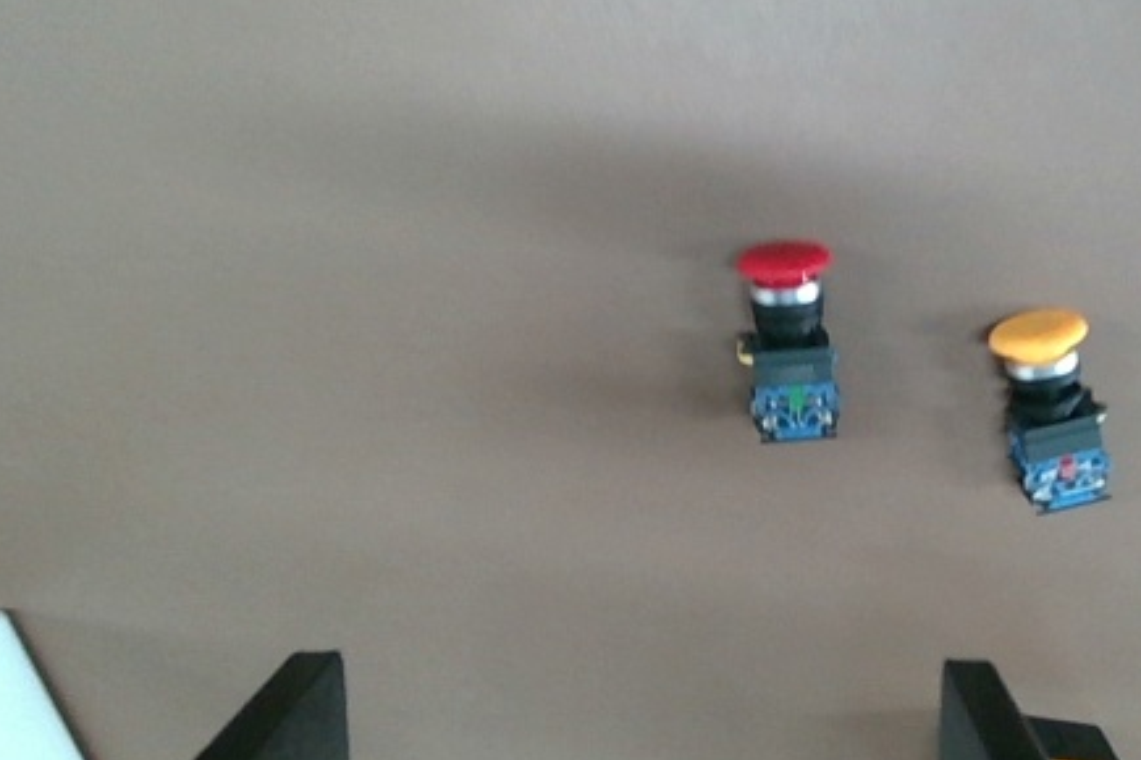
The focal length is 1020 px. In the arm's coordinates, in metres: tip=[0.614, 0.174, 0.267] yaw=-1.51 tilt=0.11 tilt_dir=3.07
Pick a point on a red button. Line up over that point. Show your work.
Red button: at (780, 266)
Where the gripper would land: (697, 310)
Gap right in the image ≈ 0.034 m
Gap up in the image ≈ 0.023 m
Image right, in the arm's axes = (cos(yaw), sin(yaw)) = (cos(-1.51), sin(-1.51)) = (0.061, -0.998)
Image up, in the arm's axes = (-sin(yaw), cos(yaw)) = (0.998, 0.061)
Move = gap right × image right + gap up × image up = 0.034 × (0.061, -0.998) + 0.023 × (0.998, 0.061) = (0.025, -0.033) m
Goal = tip + move = (0.614, 0.174) + (0.025, -0.033) = (0.639, 0.141) m
Distance to move = √(0.025² + (-0.033)²) = 0.041 m
Lined up to begin with (within 0.02 m)? 0.041 ≥ 0.02, so no
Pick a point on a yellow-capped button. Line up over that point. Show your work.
Yellow-capped button: at (1042, 336)
Where the gripper would land: (697, 310)
Gap right in the image ≈ 0.140 m
Gap up in the image ≈ -0.008 m
Image right, in the arm's axes = (cos(yaw), sin(yaw)) = (cos(-1.51), sin(-1.51)) = (0.061, -0.998)
Image up, in the arm's axes = (-sin(yaw), cos(yaw)) = (0.998, 0.061)
Move = gap right × image right + gap up × image up = 0.140 × (0.061, -0.998) + (-0.008) × (0.998, 0.061) = (0.001, -0.140) m
Goal = tip + move = (0.614, 0.174) + (0.001, -0.140) = (0.615, 0.034) m
Distance to move = √(0.001² + (-0.140)²) = 0.140 m
Lined up to begin with (within 0.02 m)? 0.140 ≥ 0.02, so no
